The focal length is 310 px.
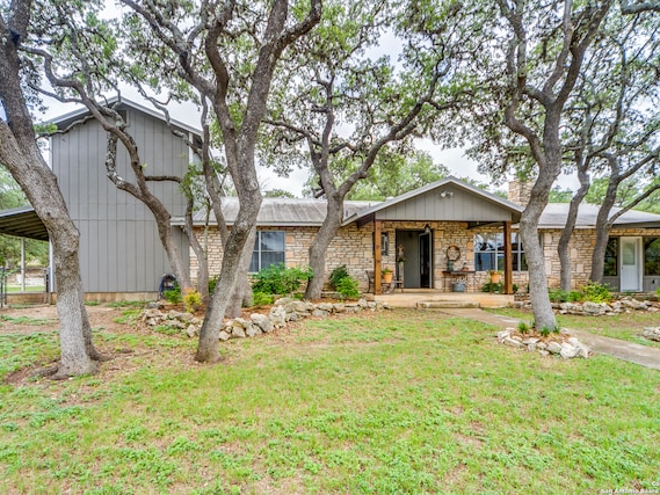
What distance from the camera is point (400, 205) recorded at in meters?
9.48

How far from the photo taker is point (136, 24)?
717 centimetres

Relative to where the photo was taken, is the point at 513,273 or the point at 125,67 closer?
the point at 125,67

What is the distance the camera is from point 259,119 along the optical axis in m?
4.51

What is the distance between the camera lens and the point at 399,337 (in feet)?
19.4

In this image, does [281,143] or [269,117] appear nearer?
[269,117]

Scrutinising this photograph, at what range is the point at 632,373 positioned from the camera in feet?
13.4

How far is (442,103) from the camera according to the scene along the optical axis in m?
8.83

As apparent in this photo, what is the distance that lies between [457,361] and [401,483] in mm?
2807

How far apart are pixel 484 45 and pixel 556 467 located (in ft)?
29.6

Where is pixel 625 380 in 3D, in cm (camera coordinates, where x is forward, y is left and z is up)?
(387, -368, -166)

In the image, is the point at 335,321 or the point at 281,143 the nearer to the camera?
the point at 335,321

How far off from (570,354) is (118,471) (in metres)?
5.78

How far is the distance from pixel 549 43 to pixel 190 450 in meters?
11.1

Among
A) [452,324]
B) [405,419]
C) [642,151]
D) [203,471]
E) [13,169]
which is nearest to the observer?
[203,471]

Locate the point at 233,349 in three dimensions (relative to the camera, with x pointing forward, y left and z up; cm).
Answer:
(519, 161, -171)

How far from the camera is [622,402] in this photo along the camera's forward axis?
329 centimetres

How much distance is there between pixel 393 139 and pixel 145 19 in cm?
665

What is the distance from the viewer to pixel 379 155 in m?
11.3

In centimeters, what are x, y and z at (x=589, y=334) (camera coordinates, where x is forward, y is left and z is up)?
(623, -521, -174)

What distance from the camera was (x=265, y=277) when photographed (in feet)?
30.6

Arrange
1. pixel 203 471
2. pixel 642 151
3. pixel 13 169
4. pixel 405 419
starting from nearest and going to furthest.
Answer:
pixel 203 471 → pixel 405 419 → pixel 13 169 → pixel 642 151

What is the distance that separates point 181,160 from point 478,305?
10632 millimetres
